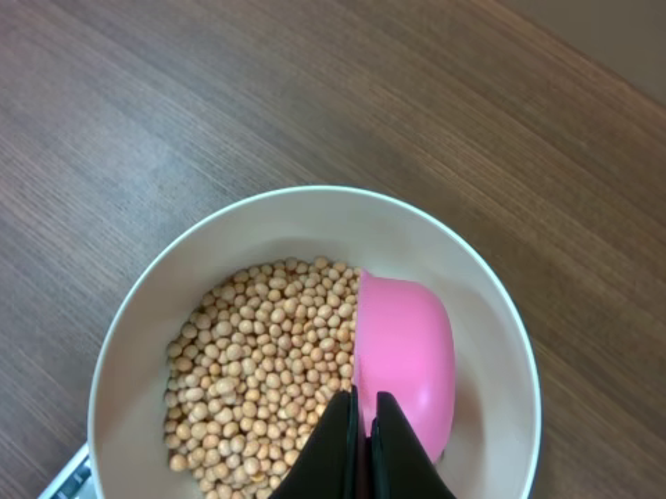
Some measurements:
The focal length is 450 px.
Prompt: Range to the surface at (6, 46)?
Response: Approximately 34.1 cm.

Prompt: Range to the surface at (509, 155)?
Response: Approximately 32.4 cm.

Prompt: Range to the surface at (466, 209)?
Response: Approximately 30.9 cm.

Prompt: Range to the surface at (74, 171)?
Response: Approximately 30.9 cm.

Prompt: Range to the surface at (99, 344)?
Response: Approximately 27.4 cm.

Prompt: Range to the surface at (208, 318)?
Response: Approximately 21.5 cm.

